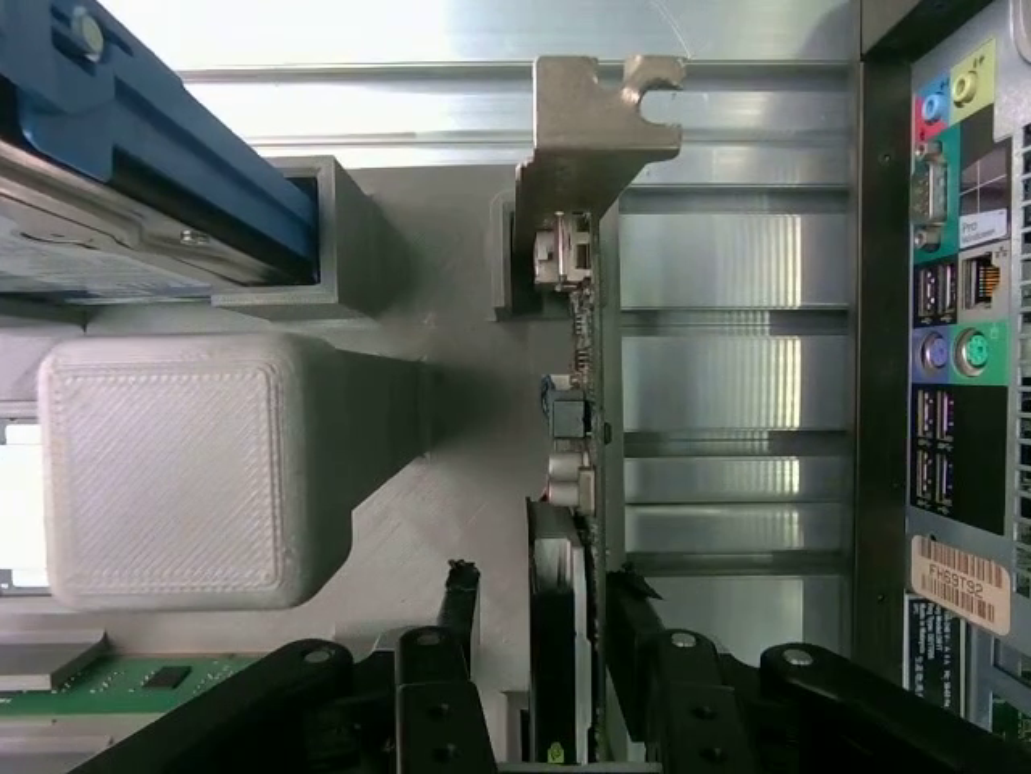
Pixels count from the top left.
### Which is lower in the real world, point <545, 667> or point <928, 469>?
point <928, 469>

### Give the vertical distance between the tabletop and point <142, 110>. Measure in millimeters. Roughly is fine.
approximately 112 mm

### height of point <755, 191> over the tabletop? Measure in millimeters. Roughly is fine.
approximately 0 mm

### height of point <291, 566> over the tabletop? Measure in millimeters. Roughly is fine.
approximately 142 mm

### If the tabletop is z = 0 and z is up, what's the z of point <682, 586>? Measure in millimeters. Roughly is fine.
approximately 0 mm

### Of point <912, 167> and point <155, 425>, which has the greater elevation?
point <155, 425>

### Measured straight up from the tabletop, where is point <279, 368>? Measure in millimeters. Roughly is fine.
approximately 142 mm

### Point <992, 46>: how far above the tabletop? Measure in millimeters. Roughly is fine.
approximately 50 mm

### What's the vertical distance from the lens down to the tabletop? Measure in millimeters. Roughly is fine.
approximately 206 mm

